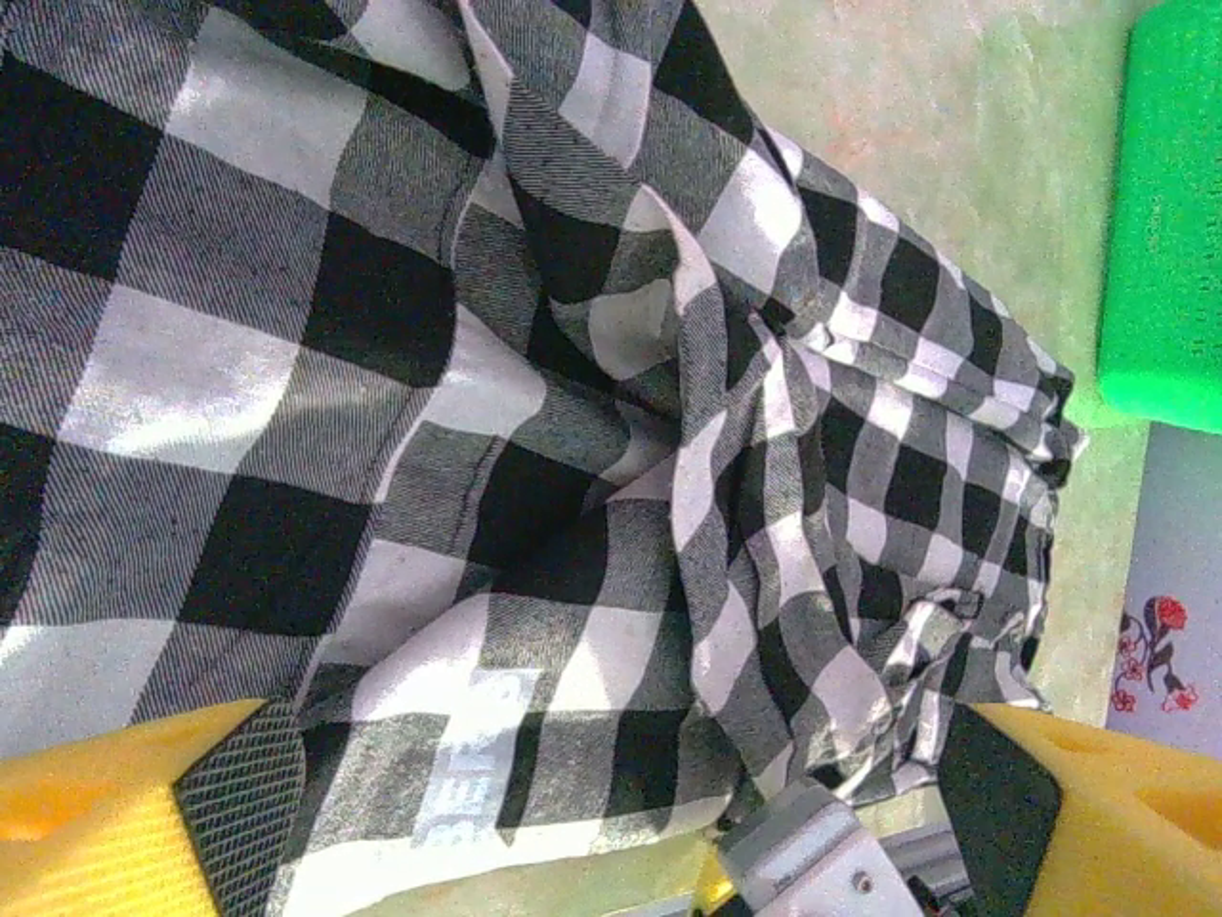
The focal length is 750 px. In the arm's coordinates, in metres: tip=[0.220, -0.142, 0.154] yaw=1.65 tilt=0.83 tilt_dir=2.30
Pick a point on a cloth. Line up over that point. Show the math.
Cloth: pixel (478, 402)
Spot straight below the gripper: (286, 548)
Offset right in the image ≈ 0.050 m
Offset up in the image ≈ 0.039 m
Image right, in the arm's axes = (cos(yaw), sin(yaw)) = (cos(1.65), sin(1.65)) = (-0.079, 0.997)
Image up, in the arm's axes = (-sin(yaw), cos(yaw)) = (-0.997, -0.079)
Move = offset right · image right + offset up · image up = 0.050 · (-0.079, 0.997) + 0.039 · (-0.997, -0.079) = (-0.043, 0.047) m
Target = tip + move = (0.220, -0.142) + (-0.043, 0.047) = (0.177, -0.095) m
Length of the move = √((-0.043)² + 0.047²) = 0.064 m
Already lined up (within 0.02 m)? 0.064 ≥ 0.02, so no
